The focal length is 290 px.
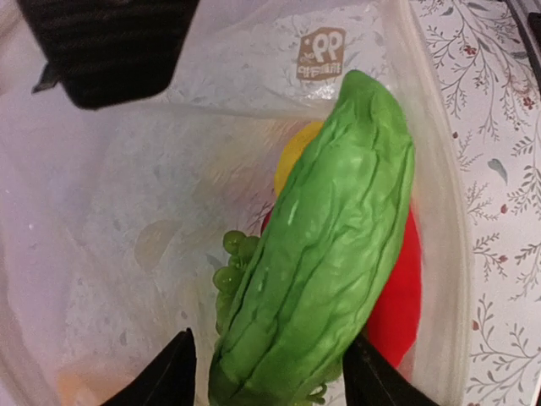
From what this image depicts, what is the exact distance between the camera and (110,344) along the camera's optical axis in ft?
1.21

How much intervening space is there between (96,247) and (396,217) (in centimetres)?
51.4

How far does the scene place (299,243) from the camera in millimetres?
76

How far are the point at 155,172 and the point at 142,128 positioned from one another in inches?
4.92

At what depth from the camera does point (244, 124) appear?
1.192 ft

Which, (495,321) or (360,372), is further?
(495,321)

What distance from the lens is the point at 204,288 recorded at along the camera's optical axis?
1.035 feet

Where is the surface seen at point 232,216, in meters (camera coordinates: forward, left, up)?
(0.327, 0.041, -0.020)

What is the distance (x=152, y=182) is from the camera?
41.9 centimetres

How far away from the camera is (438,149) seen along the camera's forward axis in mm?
240

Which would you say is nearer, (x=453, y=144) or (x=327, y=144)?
(x=327, y=144)

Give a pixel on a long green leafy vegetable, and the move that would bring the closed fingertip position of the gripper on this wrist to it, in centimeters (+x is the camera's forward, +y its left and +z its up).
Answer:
(330, 245), offset (-1.9, -1.6, 4.0)

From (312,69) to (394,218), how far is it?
0.32 meters

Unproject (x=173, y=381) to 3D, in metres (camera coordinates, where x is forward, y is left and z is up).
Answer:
(0.070, 0.028, -0.053)

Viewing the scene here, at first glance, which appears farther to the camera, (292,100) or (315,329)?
(292,100)

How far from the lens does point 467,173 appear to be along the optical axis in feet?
0.72

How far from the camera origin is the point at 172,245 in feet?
1.18

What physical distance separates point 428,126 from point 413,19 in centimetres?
16.9

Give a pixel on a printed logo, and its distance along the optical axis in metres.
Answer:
(321, 53), 0.343 metres
